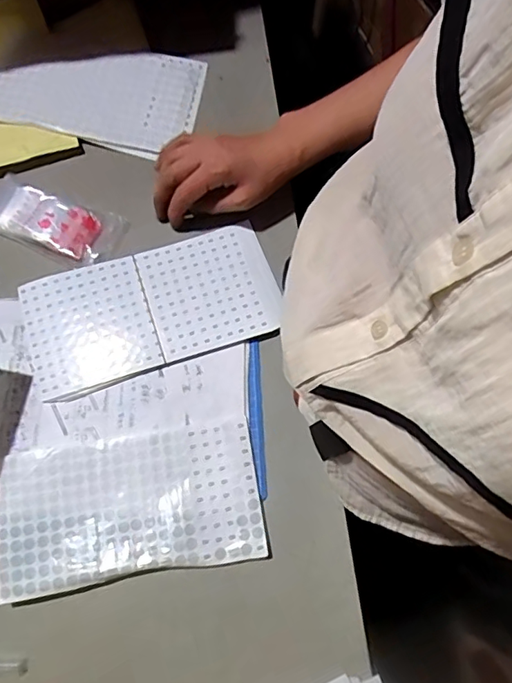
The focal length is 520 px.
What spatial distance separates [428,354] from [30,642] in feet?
1.351

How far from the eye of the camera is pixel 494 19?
0.189 metres

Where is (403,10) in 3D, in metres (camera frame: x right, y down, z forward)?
(0.205, -0.459, 0.721)

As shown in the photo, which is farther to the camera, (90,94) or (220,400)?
(90,94)

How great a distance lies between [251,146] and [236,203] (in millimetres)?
56

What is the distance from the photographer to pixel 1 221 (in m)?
0.544

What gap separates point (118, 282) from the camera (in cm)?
52.2

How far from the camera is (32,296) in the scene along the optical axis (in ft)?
1.686

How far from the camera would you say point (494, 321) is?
209 mm

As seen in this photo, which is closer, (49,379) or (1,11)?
(49,379)

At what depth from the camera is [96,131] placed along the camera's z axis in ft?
1.862

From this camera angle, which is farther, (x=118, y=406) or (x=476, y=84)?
(x=118, y=406)

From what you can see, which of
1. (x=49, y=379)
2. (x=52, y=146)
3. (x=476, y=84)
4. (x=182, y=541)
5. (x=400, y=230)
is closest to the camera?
(x=476, y=84)

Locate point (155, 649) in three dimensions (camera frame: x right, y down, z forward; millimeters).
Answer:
(-86, 263, 439)

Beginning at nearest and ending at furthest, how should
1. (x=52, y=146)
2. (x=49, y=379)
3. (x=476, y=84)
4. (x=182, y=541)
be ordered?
(x=476, y=84) → (x=182, y=541) → (x=49, y=379) → (x=52, y=146)

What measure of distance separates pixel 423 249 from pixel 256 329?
10.89 inches

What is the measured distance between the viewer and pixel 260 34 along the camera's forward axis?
64.3 centimetres

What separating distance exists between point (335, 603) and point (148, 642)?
0.539 feet

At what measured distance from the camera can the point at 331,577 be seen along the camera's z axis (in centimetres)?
45.0

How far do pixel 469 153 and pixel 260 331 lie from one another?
0.313m

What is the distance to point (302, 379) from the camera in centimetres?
32.8

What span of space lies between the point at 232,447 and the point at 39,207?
0.324 metres

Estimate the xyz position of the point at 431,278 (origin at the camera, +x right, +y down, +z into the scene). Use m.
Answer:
(0.080, -0.029, 0.236)
